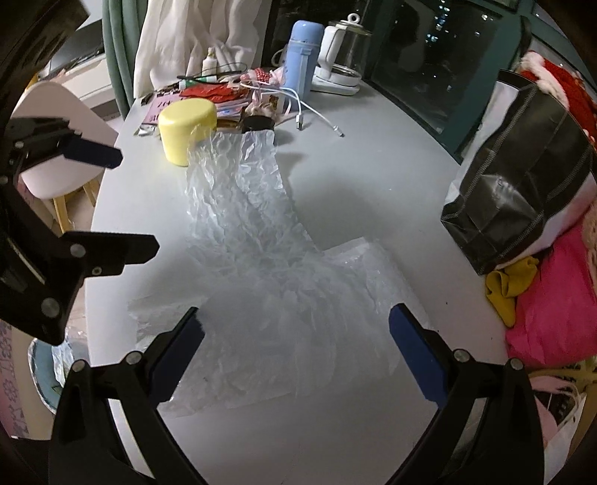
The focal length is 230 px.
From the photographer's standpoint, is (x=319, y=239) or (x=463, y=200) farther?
(x=463, y=200)

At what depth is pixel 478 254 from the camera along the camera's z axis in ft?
0.933

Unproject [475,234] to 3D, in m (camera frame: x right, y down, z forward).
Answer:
(0.281, -0.018, 0.280)

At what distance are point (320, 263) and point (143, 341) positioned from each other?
17.2 centimetres

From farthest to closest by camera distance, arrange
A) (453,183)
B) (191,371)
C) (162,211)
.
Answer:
(453,183)
(162,211)
(191,371)

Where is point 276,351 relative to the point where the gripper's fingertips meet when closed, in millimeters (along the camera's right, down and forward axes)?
(-18, 51, 45)

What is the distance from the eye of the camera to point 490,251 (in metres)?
0.266

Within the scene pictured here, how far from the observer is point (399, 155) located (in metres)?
0.417

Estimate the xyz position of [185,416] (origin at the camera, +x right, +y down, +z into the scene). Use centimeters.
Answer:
(-9.6, 14.5, 13.8)

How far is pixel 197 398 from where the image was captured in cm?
13.3

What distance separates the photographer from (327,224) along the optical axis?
0.278m

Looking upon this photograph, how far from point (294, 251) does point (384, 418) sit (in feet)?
0.669

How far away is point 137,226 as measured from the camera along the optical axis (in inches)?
8.69

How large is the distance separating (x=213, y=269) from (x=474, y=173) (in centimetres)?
38.8

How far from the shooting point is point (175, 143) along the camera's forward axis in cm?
24.3

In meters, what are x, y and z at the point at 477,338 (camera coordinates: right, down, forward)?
(0.261, 0.132, 0.233)

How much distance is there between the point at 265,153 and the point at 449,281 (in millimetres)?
315

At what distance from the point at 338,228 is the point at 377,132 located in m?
0.323

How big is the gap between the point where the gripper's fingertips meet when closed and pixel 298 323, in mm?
70

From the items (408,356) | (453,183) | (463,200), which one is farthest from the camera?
(453,183)

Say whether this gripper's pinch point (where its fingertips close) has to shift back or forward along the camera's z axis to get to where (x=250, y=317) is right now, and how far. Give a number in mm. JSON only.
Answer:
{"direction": "forward", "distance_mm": 54}

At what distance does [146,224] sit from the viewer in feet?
0.738

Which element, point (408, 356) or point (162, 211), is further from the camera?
point (162, 211)

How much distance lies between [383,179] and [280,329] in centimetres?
29.8

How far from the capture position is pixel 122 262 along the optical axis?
0.266 feet

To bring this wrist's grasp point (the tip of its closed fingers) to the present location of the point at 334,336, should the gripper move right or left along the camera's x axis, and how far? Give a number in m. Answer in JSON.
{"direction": "right", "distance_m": 0.033}

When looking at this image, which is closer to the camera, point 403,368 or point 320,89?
point 403,368
